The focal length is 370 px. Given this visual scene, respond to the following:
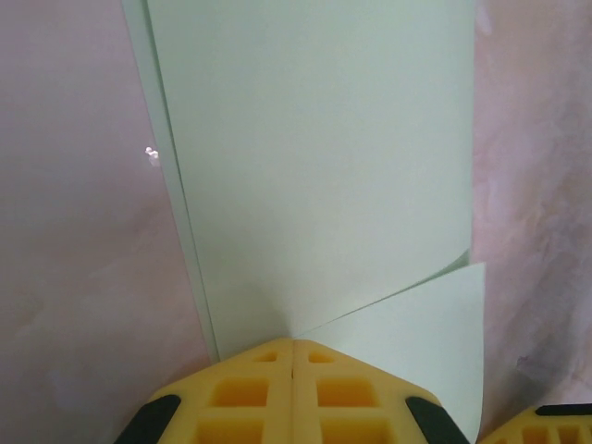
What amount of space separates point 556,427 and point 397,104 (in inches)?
5.64

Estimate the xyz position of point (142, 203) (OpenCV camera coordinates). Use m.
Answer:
(-0.029, -0.004, 0.070)

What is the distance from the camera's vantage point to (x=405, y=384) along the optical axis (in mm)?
69

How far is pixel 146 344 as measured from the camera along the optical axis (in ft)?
0.25

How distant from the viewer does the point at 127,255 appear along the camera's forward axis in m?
0.07

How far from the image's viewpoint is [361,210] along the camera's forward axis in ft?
0.33

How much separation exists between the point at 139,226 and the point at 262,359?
39mm

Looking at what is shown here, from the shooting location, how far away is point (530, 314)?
0.17 meters

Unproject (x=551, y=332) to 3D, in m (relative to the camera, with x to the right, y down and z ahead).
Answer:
(0.132, 0.054, 0.181)

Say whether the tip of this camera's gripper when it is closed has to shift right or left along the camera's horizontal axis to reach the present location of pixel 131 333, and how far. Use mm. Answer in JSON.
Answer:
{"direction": "left", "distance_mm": 33}

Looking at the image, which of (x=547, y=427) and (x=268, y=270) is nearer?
(x=268, y=270)

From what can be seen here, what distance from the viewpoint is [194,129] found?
0.07 meters

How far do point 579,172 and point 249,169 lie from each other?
164 millimetres

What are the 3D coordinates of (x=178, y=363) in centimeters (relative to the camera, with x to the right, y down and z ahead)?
(-2.5, 3.1, 8.1)

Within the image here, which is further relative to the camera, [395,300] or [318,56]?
[395,300]

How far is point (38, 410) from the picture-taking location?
68 mm

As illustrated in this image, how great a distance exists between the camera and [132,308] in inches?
2.89

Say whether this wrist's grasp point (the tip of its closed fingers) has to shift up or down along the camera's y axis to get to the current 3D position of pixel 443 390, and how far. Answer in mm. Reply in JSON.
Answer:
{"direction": "down", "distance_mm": 30}

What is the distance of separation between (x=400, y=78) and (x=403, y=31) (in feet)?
0.04

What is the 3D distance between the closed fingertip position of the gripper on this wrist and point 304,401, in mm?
32

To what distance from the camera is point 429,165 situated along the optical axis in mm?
110

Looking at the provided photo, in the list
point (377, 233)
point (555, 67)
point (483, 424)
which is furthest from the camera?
point (483, 424)

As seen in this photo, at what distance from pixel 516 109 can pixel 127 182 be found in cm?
13.1

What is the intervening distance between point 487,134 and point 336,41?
6.8 centimetres

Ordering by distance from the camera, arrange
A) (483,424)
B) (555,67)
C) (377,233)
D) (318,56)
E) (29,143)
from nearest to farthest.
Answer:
(29,143) < (318,56) < (377,233) < (555,67) < (483,424)

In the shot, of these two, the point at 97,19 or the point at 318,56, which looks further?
the point at 318,56

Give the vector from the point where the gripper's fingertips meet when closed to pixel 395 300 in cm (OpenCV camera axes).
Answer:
(3.2, -1.1, 1.9)
